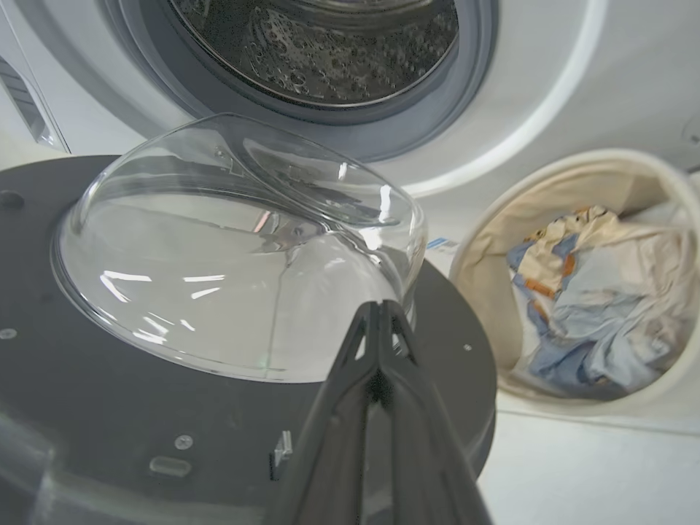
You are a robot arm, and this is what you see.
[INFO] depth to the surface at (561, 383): 14.4 inches
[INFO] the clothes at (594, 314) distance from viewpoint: 13.6 inches
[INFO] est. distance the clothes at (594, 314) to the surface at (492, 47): 10.8 inches
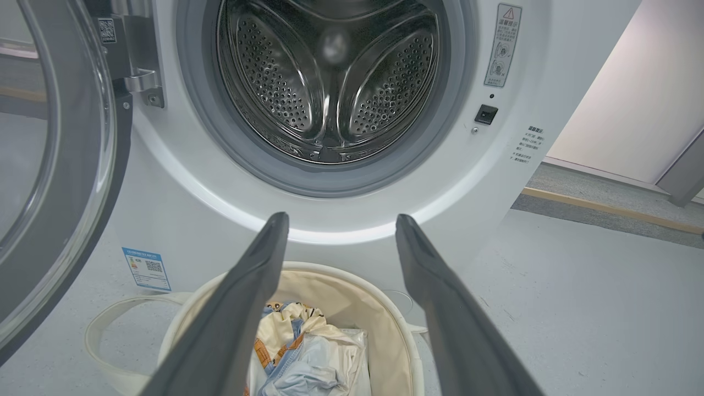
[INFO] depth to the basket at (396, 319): 15.3 inches
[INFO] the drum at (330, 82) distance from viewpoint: 26.0 inches
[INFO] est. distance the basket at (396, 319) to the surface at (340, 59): 21.5 inches
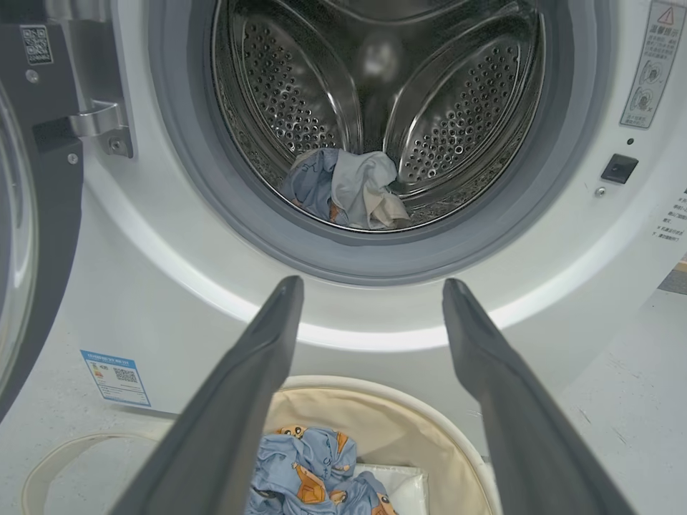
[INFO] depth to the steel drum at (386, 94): 22.8 inches
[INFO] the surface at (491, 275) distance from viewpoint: 13.6 inches
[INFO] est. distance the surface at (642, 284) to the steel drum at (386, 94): 18.0 inches
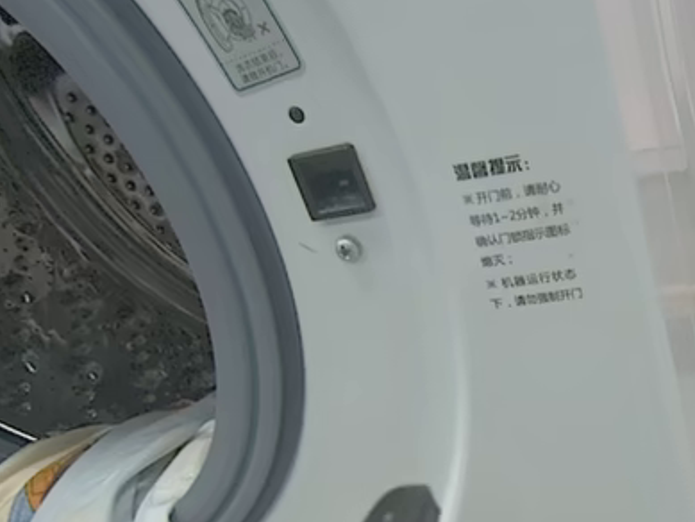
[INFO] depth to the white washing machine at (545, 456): 11.6 inches
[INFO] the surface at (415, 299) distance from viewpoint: 12.1 inches
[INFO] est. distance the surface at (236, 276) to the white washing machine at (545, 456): 4.9 inches
